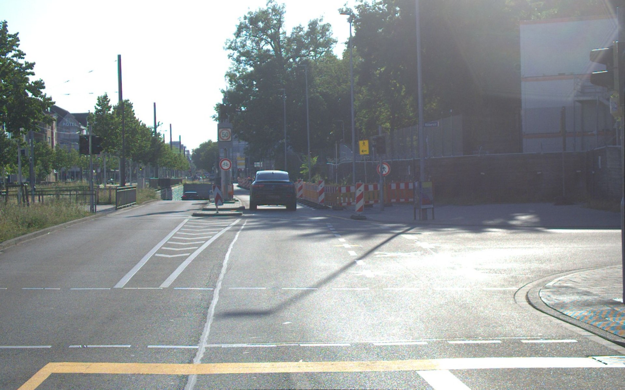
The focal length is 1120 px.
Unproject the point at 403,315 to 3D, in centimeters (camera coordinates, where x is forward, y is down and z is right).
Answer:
(1256, 139, 105)

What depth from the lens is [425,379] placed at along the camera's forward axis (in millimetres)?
8552

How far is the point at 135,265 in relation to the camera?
18.9 m

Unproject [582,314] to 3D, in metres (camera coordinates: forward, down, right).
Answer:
(12.55, 1.38, 3.07)

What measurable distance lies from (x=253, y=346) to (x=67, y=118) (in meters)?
30.9

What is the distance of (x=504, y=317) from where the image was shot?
490 inches

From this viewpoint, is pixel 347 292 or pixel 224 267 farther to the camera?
pixel 224 267

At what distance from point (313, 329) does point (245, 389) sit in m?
3.32

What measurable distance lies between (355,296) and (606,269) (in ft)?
18.2

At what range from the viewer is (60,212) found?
3530cm

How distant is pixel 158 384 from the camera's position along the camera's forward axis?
836cm

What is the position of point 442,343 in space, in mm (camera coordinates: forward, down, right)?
(10460, 1423, 1239)

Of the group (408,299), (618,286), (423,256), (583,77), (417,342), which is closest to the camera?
(417,342)

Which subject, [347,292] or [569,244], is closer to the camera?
[347,292]

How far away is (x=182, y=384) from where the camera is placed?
27.6ft

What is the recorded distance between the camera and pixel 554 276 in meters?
17.3

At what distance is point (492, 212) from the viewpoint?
129 ft

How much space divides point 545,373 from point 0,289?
28.1 feet

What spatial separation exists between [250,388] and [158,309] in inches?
189

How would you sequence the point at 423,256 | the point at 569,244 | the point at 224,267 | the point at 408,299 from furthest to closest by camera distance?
the point at 569,244 > the point at 423,256 > the point at 224,267 > the point at 408,299

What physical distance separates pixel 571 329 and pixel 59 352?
5.14 metres

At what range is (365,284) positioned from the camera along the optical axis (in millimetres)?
16124

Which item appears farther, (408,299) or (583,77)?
(583,77)
